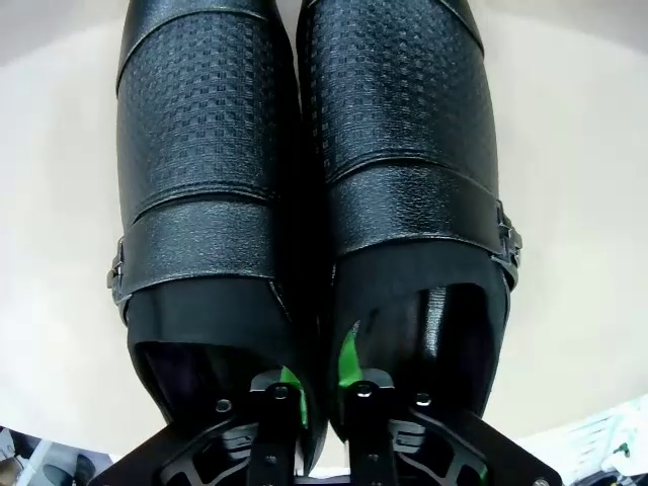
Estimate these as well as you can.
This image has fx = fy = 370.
| farther from lens, the surface at column 403, row 136 or the surface at column 633, row 299 | surface at column 633, row 299 |
| point-to-point distance the surface at column 524, row 375–the surface at column 150, row 158 (meters) | 0.266 |
| distance from camera to the surface at column 513, row 16 (meters) | 0.152 |
| further back: the surface at column 150, row 158 or the surface at column 570, row 23 | surface at column 570, row 23 |
| depth of the surface at column 234, row 122 (meters) | 0.110 |
| the surface at column 524, row 375 depth (meters) | 0.229 |
